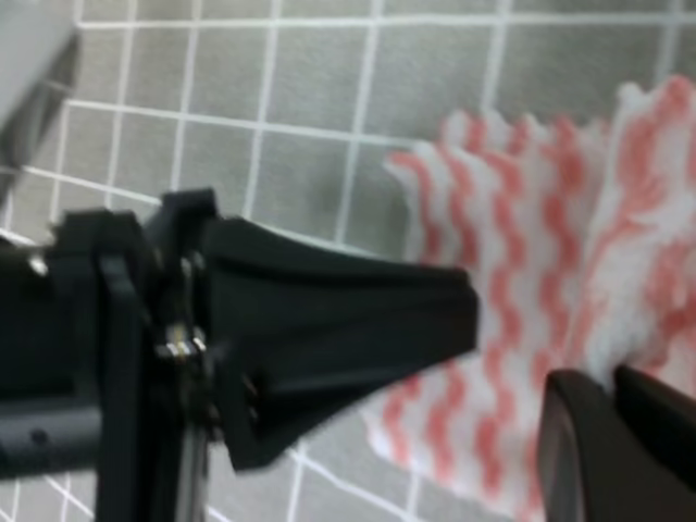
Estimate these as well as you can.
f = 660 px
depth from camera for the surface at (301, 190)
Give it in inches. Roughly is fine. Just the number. 10
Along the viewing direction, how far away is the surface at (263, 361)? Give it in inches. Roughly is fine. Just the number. 5
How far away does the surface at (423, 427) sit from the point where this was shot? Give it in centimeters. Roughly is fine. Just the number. 20
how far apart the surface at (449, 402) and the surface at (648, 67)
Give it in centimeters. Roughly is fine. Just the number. 10
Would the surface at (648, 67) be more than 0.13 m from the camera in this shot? yes
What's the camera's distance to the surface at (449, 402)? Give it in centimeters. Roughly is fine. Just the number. 19
